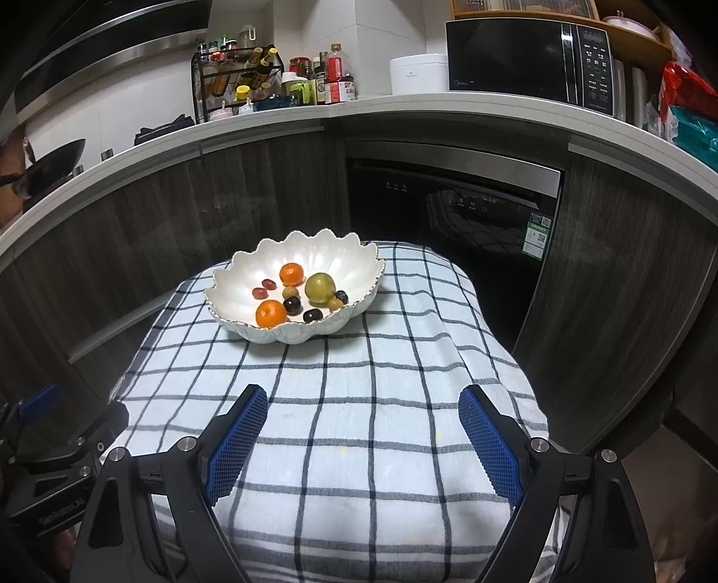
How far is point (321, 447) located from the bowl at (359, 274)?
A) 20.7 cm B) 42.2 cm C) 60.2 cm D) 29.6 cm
D) 29.6 cm
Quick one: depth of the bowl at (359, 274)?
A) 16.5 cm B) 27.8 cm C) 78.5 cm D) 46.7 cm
D) 46.7 cm
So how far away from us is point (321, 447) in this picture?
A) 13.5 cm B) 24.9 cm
B) 24.9 cm
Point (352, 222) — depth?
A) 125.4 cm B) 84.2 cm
B) 84.2 cm
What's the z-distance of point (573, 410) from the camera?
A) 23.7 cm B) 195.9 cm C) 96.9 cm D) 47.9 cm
D) 47.9 cm
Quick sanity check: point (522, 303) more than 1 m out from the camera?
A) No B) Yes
A) No
